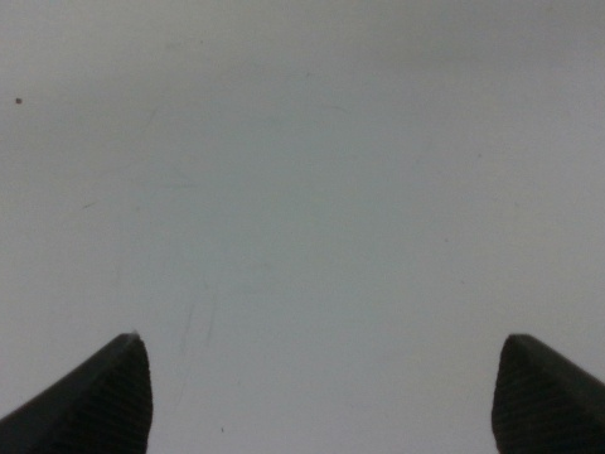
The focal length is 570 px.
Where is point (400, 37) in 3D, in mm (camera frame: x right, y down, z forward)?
(49, -96, 292)

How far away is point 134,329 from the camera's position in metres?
0.271

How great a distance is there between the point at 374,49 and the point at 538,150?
9.4cm

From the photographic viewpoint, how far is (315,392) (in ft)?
0.863

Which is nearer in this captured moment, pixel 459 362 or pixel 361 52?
pixel 459 362

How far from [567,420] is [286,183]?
0.665 feet

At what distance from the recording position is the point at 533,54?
288 mm

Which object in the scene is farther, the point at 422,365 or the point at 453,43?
the point at 453,43

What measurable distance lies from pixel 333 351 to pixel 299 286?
0.034 m

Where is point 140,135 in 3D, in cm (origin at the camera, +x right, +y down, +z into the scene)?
(-8.2, -4.6, 28.8)

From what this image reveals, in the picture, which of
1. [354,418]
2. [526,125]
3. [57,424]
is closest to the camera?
[57,424]

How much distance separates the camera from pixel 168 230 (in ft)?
0.914

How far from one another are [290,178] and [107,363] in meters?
0.191

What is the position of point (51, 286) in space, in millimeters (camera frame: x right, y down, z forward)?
(-123, 29, 276)

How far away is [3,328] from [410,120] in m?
0.224

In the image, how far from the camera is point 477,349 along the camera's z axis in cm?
26.4

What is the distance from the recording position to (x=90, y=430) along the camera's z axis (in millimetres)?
88

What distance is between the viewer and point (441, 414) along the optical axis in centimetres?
26.0

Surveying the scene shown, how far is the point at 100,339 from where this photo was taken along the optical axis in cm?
27.1

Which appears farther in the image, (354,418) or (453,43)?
(453,43)

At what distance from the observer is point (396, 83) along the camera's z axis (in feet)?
0.943

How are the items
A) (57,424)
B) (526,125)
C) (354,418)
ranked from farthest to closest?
(526,125) → (354,418) → (57,424)

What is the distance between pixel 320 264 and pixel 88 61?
0.527ft
